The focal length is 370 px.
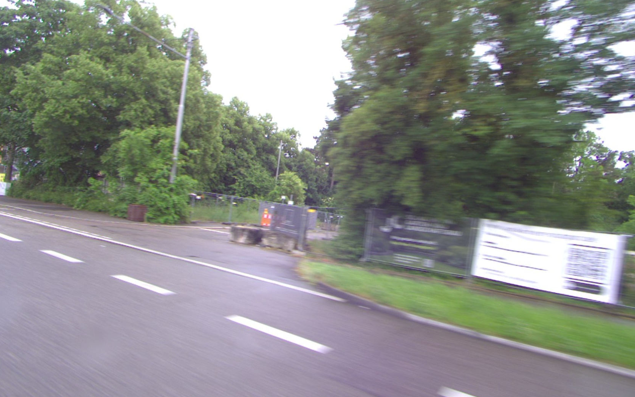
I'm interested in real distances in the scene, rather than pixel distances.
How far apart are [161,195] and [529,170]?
17.8 m

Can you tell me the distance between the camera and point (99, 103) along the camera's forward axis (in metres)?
21.5

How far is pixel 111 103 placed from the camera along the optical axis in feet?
72.5

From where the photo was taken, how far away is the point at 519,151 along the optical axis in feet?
31.8

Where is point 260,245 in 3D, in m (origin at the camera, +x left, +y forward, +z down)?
(2.57, 16.78, 2.07)

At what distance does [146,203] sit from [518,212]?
17.8 meters

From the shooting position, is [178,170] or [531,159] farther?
[178,170]

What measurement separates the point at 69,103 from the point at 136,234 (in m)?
11.0

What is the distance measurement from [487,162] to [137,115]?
1987cm

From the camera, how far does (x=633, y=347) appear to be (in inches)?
223

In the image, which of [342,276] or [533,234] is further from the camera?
[533,234]

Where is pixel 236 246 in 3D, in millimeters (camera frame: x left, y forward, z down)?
(3360, 15410, 1909)

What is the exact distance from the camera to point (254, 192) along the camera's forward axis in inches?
1895

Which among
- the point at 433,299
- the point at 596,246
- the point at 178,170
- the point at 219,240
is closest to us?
the point at 433,299

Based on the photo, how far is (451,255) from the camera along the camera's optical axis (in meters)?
11.8

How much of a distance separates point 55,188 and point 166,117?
9.50 metres

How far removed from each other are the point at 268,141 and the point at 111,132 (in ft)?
105

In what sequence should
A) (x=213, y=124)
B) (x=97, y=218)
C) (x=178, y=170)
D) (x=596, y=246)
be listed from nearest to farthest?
(x=596, y=246), (x=97, y=218), (x=178, y=170), (x=213, y=124)

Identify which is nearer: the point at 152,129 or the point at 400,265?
the point at 400,265

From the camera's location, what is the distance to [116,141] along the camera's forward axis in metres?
22.9

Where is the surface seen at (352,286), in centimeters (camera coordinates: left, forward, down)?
(-77, 819, 188)

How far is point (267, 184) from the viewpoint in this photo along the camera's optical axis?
4794 cm

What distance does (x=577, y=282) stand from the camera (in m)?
10.0
